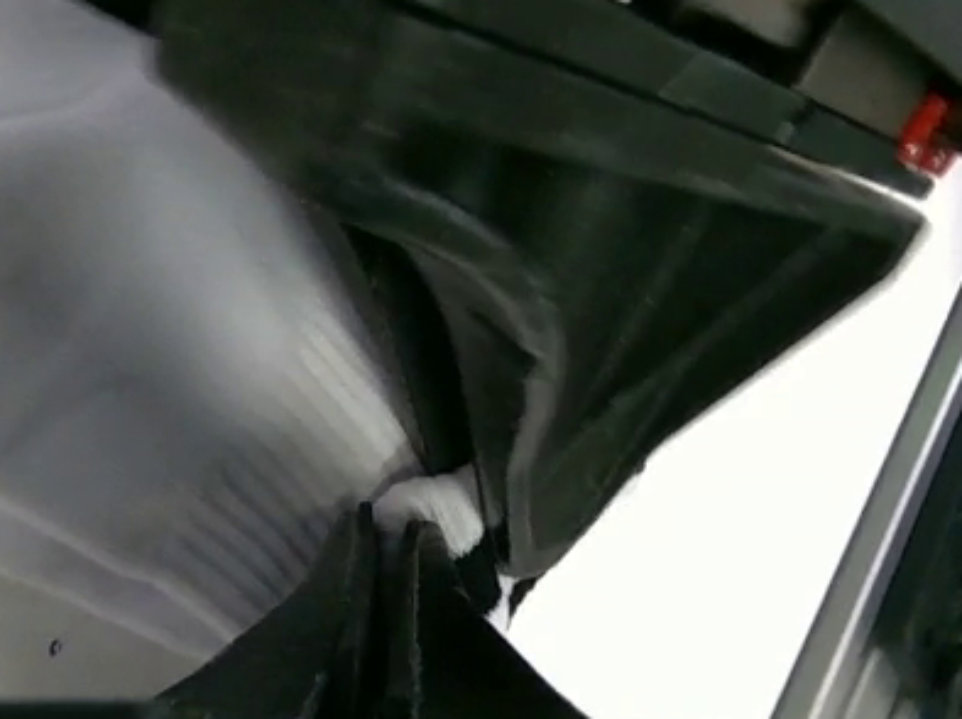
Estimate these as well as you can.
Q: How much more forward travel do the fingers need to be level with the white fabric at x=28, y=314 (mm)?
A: 9 mm
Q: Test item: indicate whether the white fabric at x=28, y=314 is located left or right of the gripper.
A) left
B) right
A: A
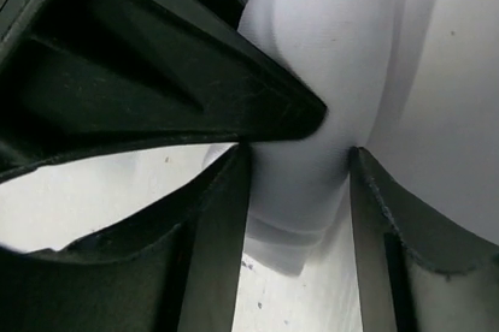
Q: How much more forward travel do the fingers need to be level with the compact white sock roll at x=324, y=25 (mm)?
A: 19 mm
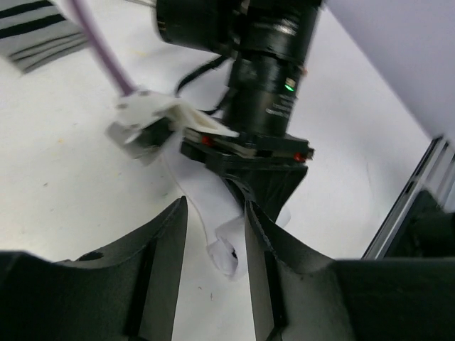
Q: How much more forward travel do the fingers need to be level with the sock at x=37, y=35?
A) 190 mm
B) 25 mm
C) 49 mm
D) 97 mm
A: A
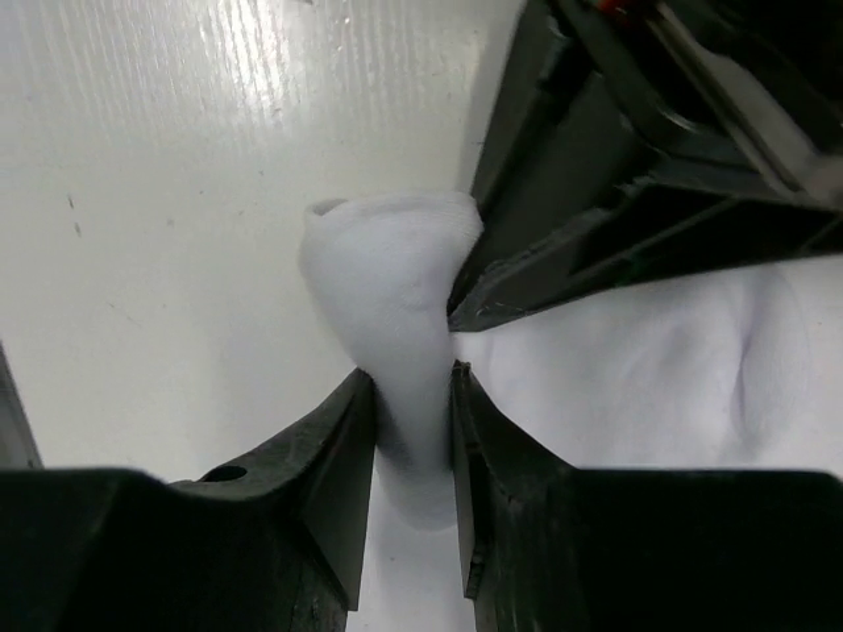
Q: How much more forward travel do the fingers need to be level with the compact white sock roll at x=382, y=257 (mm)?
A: 9 mm
